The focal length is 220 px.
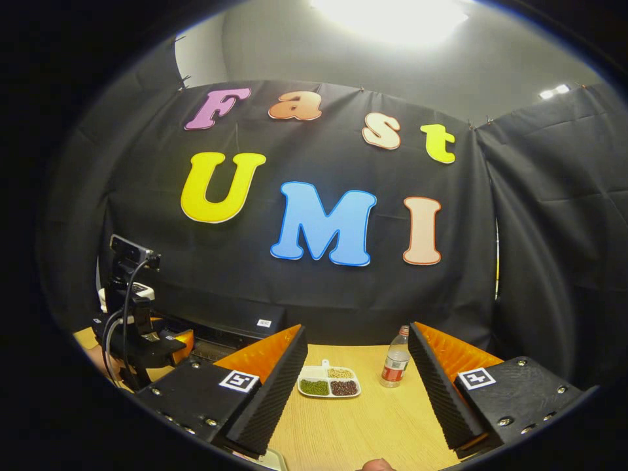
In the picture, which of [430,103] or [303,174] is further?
[430,103]

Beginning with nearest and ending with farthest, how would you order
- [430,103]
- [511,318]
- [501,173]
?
[511,318] → [501,173] → [430,103]

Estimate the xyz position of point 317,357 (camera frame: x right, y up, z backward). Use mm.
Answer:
(-9, -437, -561)

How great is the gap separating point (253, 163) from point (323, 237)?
0.386 meters

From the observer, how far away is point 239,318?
433 mm

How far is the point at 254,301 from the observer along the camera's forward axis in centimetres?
63.7

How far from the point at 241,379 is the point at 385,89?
132.3 centimetres

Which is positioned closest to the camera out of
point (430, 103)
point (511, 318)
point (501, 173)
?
point (511, 318)

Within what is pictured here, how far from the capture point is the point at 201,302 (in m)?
0.480

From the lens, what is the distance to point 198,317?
0.382m

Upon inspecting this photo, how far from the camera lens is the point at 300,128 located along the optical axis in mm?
717

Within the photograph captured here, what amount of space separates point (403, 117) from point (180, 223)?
108.4 centimetres

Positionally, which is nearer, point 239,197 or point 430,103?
point 239,197

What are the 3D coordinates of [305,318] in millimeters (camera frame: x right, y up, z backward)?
(-39, -311, -649)

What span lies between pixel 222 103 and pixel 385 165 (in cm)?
80.9

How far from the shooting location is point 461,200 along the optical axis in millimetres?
741

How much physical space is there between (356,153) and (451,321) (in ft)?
2.862

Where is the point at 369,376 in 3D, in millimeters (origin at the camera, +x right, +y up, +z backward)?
(134, -456, -450)

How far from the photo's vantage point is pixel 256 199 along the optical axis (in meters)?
0.668

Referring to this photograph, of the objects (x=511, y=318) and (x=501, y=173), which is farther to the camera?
(x=501, y=173)

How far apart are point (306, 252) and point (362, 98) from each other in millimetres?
854

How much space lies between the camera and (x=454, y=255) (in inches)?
27.69

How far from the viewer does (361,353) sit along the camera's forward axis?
1.950ft
